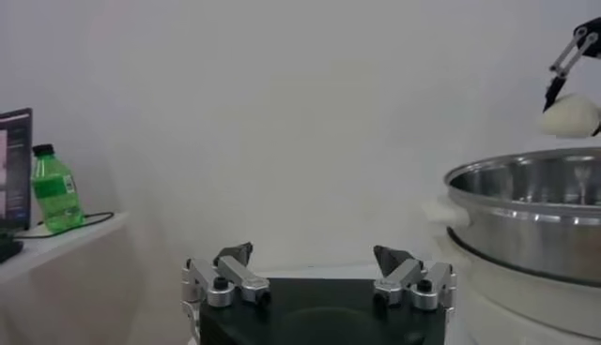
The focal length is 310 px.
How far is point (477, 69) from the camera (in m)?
0.57
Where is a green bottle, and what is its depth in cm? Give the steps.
Pixel: (53, 189)
Endpoints: (42, 145), (65, 228)
Span in the image = sqrt((65 - 42)^2 + (228 - 145)^2) = 86 px
Actual span: about 17.0 cm
Distance = focal length * actual span / span in the image = 310 * 17.0 / 86 = 61.3 cm
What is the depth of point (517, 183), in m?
0.47
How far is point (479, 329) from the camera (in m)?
0.38
